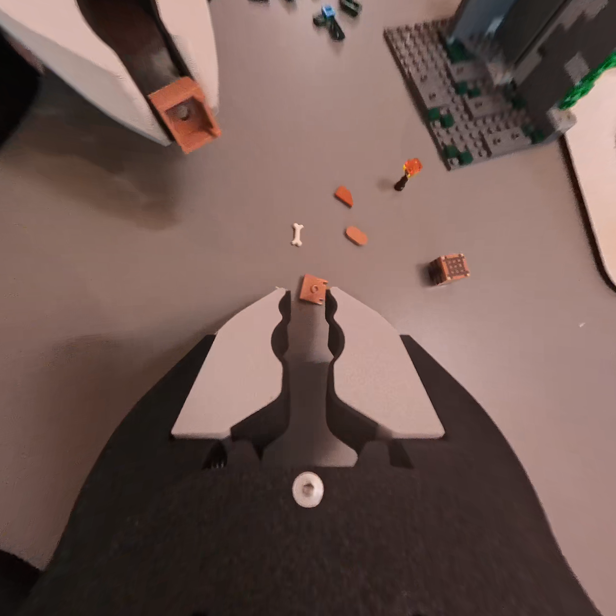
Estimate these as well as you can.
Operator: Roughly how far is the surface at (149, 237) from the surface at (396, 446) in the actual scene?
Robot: 17.4 cm
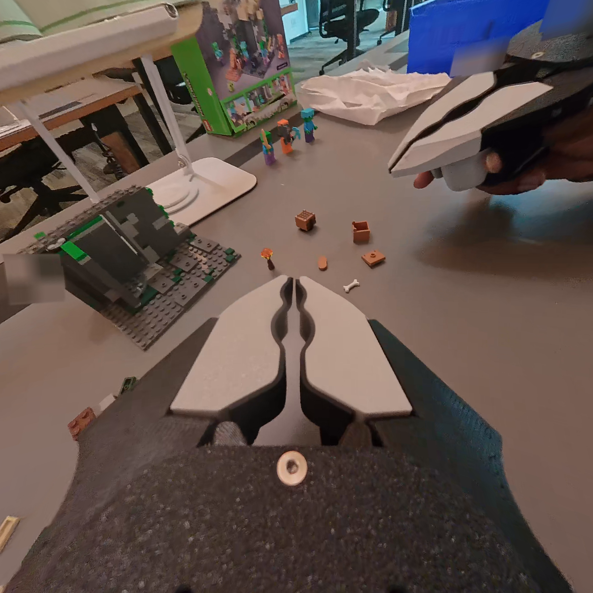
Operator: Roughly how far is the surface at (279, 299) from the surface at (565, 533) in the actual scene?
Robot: 17.0 cm
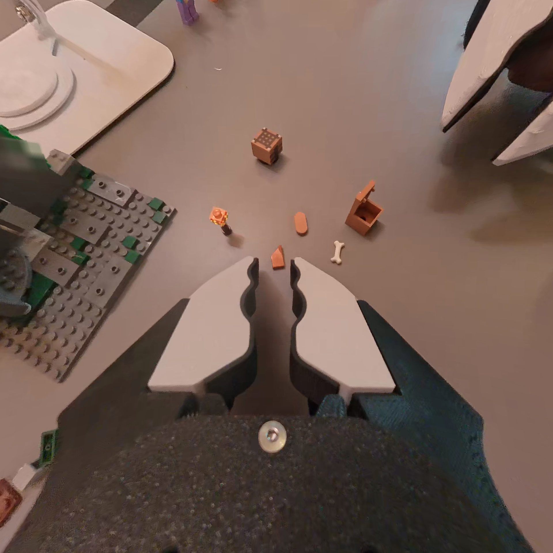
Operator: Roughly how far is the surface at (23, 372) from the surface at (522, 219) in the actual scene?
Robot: 33.2 cm
